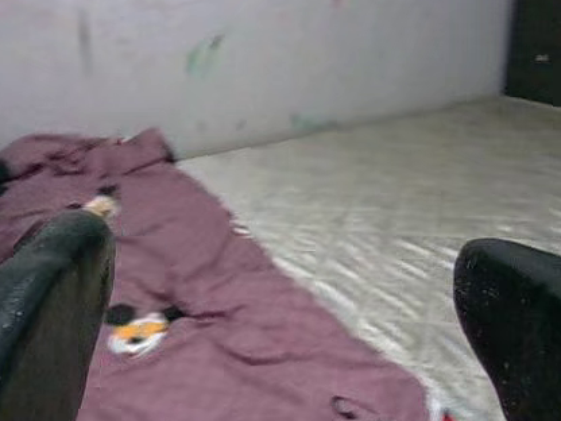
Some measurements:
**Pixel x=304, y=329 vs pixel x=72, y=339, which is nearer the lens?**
pixel x=72, y=339

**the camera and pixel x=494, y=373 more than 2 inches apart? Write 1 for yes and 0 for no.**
1

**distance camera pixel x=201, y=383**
21.4 inches

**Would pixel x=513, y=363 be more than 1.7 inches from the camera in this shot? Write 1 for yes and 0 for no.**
1

